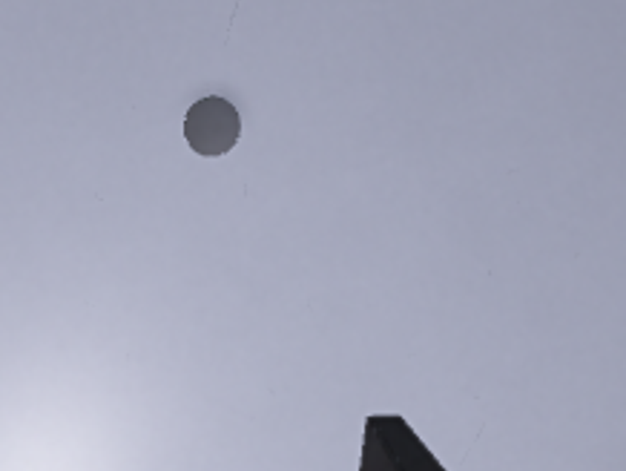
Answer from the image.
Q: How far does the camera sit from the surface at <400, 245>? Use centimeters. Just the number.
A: 30.1
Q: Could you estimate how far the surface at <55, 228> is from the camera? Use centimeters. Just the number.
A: 26.1
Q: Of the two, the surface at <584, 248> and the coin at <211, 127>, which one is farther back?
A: surface at <584, 248>
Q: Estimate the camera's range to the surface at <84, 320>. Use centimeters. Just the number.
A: 27.5
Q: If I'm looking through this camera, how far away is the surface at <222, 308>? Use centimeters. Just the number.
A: 29.0
